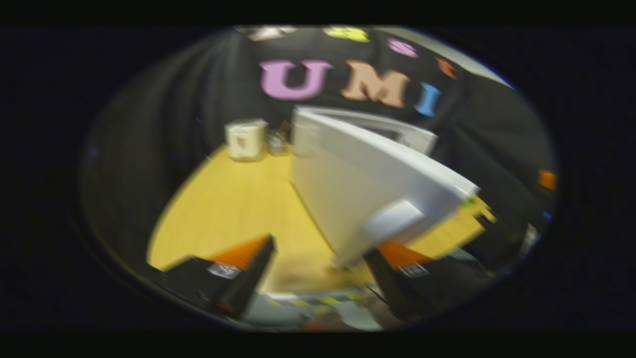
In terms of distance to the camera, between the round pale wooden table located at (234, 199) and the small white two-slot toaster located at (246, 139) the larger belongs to the small white two-slot toaster.
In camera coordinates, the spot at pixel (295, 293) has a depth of 18.2 cm.
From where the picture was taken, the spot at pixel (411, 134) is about 40.8 cm away.
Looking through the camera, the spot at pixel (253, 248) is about 11.0 cm away.
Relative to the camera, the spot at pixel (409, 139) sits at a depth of 42.0 cm.
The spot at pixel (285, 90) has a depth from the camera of 60.7 cm.
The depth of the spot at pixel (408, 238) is 11.6 cm.
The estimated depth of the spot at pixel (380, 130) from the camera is 41.5 cm.
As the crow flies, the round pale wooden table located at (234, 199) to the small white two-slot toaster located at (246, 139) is 26.4 cm.
